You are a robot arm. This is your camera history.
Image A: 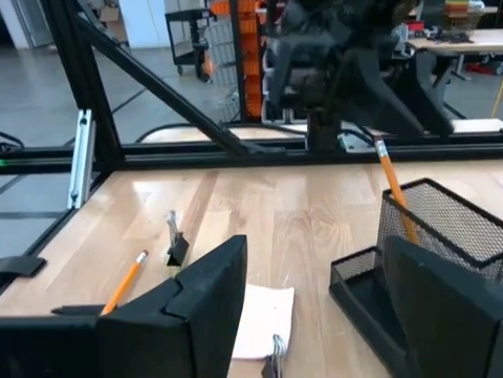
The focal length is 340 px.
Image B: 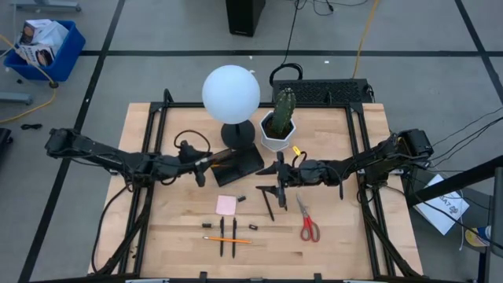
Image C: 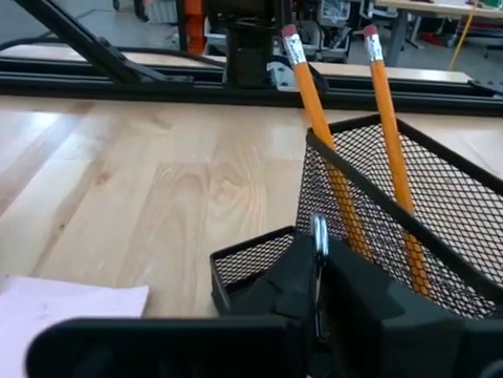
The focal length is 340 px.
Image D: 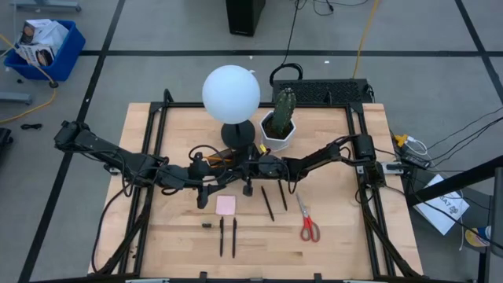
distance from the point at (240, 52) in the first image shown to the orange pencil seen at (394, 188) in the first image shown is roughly 219.3cm
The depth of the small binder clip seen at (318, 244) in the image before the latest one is 9.6cm.
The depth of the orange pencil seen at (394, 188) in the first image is 28.3cm.
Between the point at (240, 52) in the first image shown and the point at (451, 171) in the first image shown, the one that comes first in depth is the point at (451, 171) in the first image shown.
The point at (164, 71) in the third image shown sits 43.7cm from the camera.
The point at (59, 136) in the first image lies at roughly 282.8cm from the camera.
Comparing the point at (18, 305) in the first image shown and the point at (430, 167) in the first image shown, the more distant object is the point at (430, 167) in the first image shown.
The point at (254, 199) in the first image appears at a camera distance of 47.8cm.
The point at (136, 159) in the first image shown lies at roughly 58.8cm from the camera.
